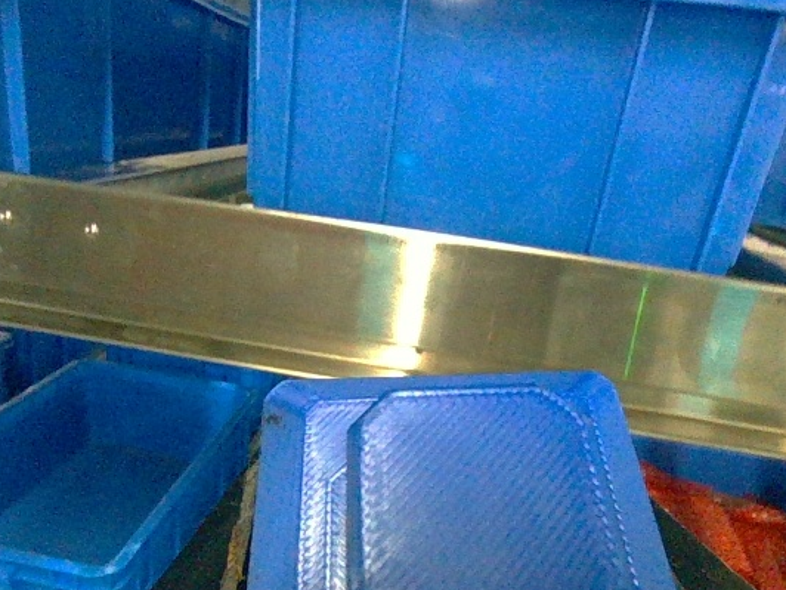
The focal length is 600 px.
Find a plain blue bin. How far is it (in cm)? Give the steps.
Pixel: (579, 108)
Edge pixels: (251, 77), (782, 130)
Apparent size = sqrt((782 - 251)^2 + (130 - 77)^2) = 534 px
Real size: about 31.1 cm
Distance = focal length * real size / apparent size = 600 * 31.1 / 534 = 34.9 cm
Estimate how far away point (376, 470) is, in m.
0.066
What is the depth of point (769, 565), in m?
0.819
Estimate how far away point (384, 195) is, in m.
0.378
